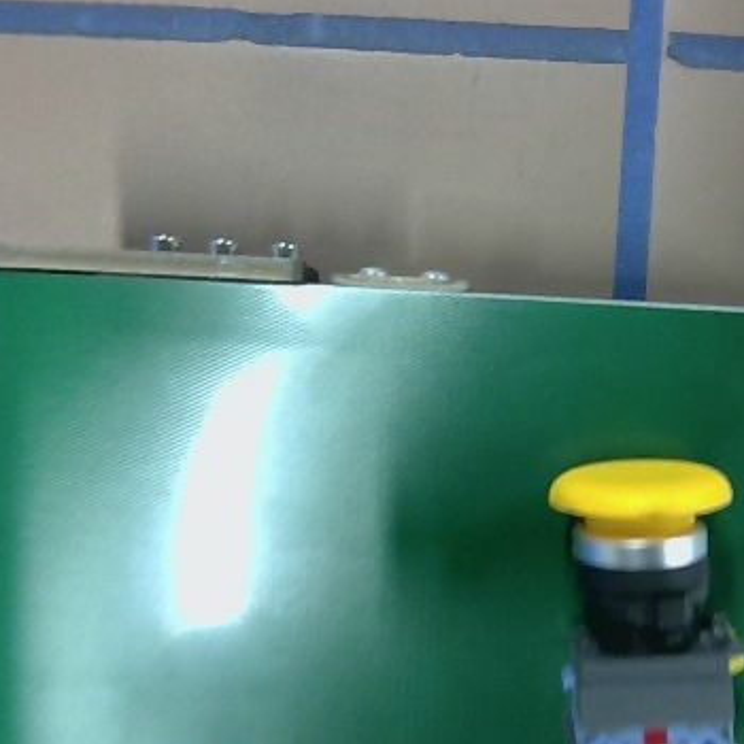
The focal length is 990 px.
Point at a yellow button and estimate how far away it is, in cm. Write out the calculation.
Location: (623, 496)
Edges: (549, 498), (732, 498)
Size in the image = 732 − 549 = 183 px
Real size ≈ 4.2 cm
Depth = focal length × real size ÷ size in the image = 990 × 4.2 ÷ 183 = 22.7 cm
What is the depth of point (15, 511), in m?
0.23
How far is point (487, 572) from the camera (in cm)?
23.4
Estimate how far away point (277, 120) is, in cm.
29.1
